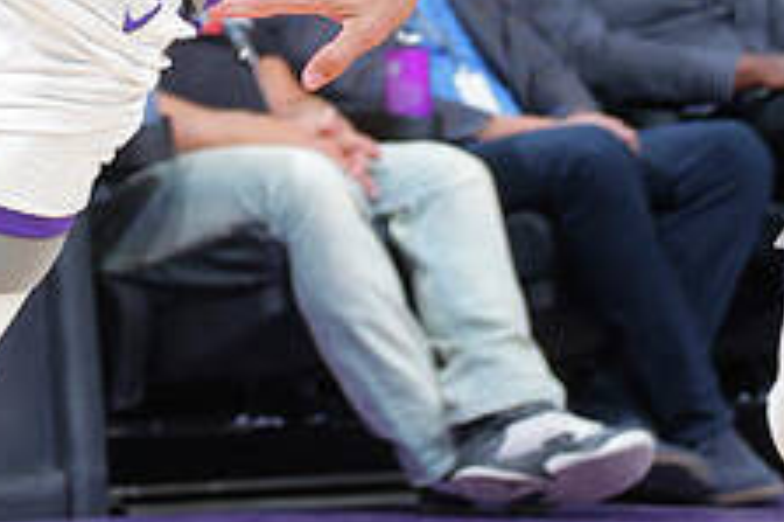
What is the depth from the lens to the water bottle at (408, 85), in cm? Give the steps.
Edges: (404, 32), (411, 139)
Actual size across the view ≈ 20.7 cm
Apparent size = sqrt((411 - 404)^2 + (139 - 32)^2) = 107 px
Focal length ≈ 3970 px
Depth = focal length * actual size / apparent size = 3970 * 20.7 / 107 = 768.0 cm
